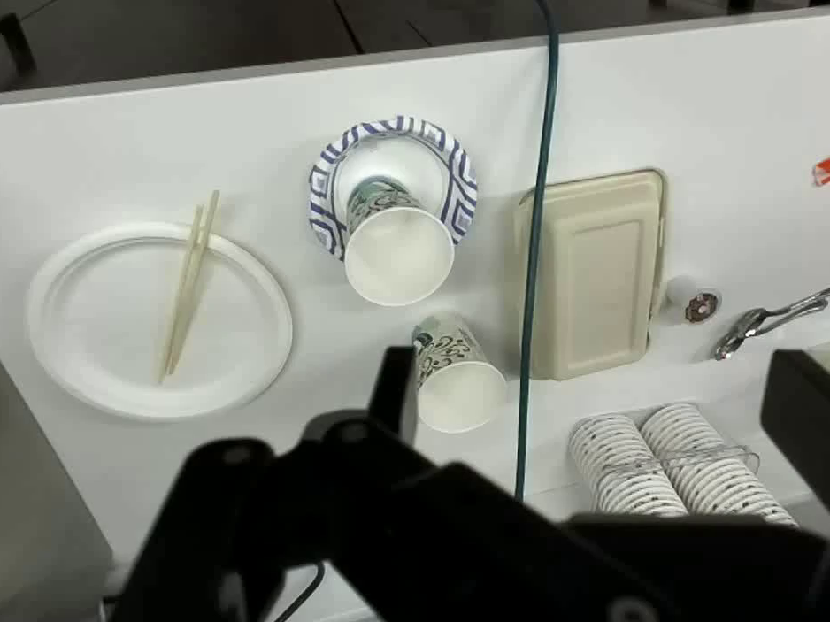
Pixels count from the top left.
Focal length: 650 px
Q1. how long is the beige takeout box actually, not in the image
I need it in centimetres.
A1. 20.4 cm

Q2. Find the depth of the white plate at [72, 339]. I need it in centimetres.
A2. 60.4 cm

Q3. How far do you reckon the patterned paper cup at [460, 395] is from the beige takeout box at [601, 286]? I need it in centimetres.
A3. 17.4 cm

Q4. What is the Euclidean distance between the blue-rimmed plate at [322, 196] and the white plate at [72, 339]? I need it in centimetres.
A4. 27.5 cm

